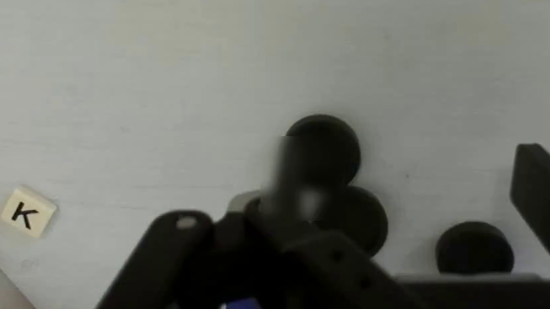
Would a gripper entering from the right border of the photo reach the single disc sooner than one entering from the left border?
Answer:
yes
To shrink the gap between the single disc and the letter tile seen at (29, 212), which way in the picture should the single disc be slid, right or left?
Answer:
left
